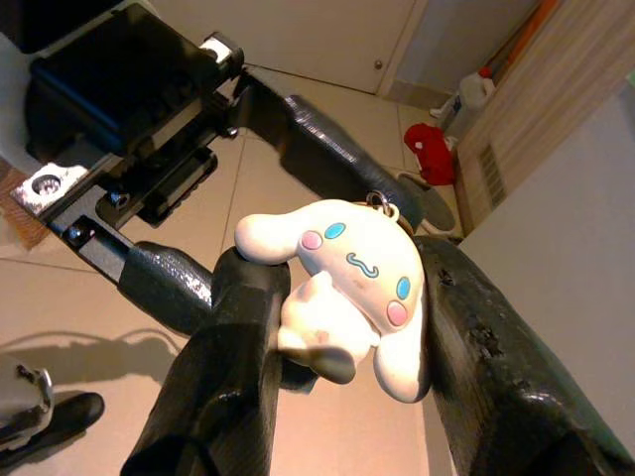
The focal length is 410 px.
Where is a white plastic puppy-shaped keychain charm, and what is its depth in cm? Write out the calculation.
Position in the image: (360, 301)
Endpoints: (280, 319), (422, 290)
Size in pixels = √((422 − 280)² + (319 − 290)²) = 145 px
Physical size ≈ 3.0 cm
Depth = focal length × physical size ÷ size in pixels = 410 × 3.0 ÷ 145 = 8.5 cm
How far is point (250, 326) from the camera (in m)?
0.070
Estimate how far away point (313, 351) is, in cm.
8.0
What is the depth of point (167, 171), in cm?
14.2
